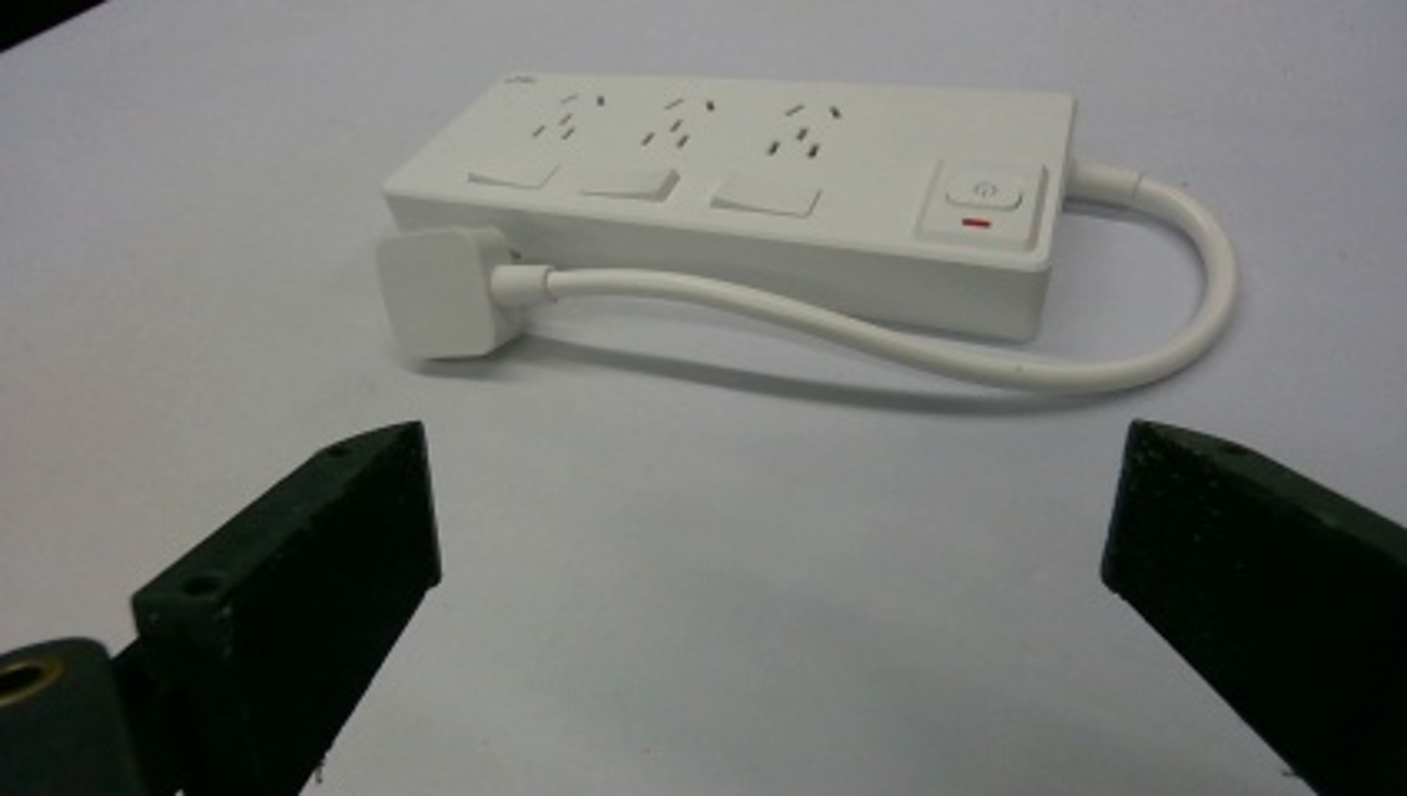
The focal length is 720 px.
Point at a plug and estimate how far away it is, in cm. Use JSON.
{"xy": [436, 263], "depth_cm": 19.7}
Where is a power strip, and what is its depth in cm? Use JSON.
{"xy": [861, 200], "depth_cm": 19.7}
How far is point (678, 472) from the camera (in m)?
0.175
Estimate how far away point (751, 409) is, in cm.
18.5
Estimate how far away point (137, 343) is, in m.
0.248
